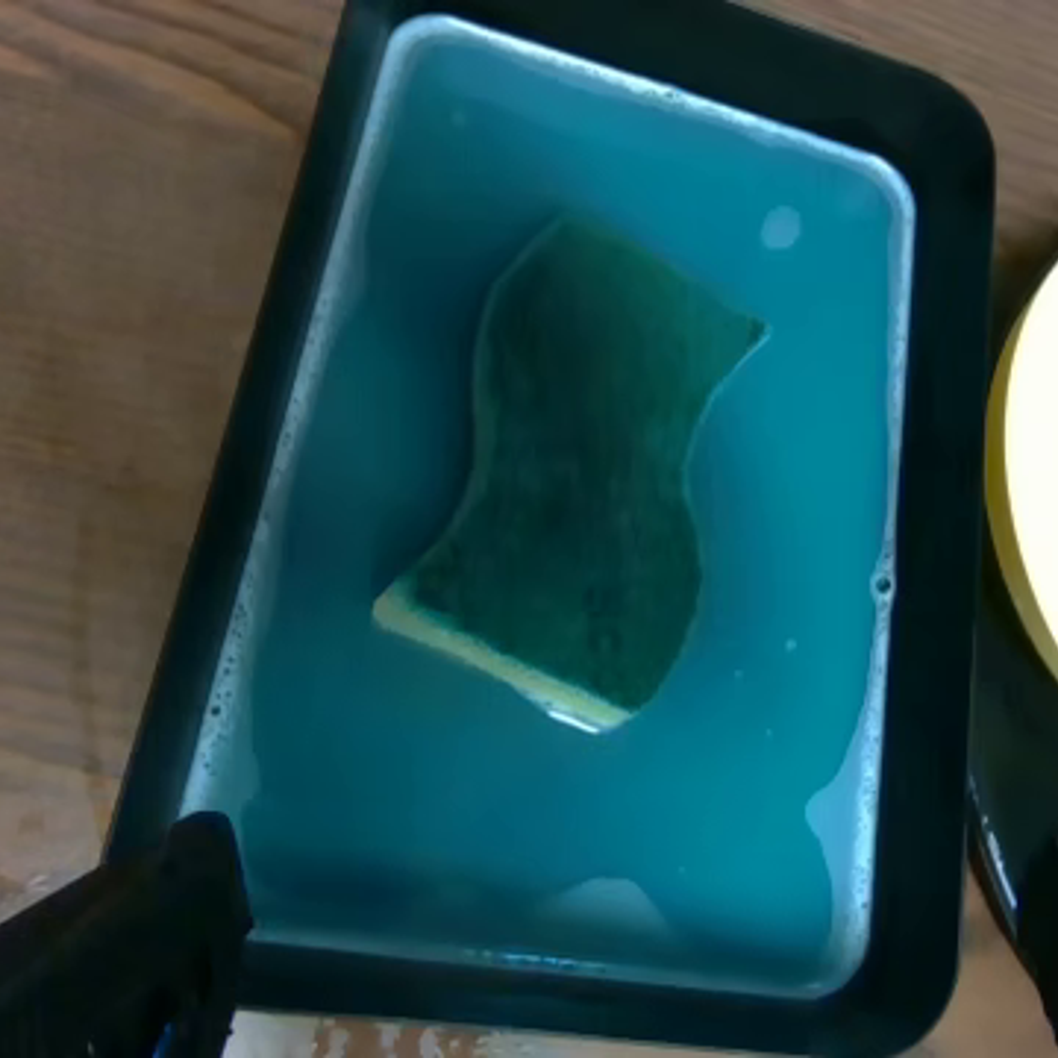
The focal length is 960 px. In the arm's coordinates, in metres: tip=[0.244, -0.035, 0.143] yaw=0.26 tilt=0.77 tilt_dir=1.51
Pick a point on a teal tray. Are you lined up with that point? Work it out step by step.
Teal tray: at (953, 351)
Going straight down, the gripper lands at: (452, 820)
Gap right in the image ≈ 0.135 m
Gap up in the image ≈ 0.134 m
Image right, in the arm's axes = (cos(yaw), sin(yaw)) = (cos(0.26), sin(0.26)) = (0.966, 0.257)
Image up, in the arm's axes = (-sin(yaw), cos(yaw)) = (-0.257, 0.966)
Move = gap right × image right + gap up × image up = 0.135 × (0.966, 0.257) + 0.134 × (-0.257, 0.966) = (0.096, 0.164) m
Target = tip + move = (0.244, -0.035) + (0.096, 0.164) = (0.340, 0.129) m
Length of the move = √(0.096² + 0.164²) = 0.190 m
Lined up (within 0.02 m)? 0.190 ≥ 0.02, so no
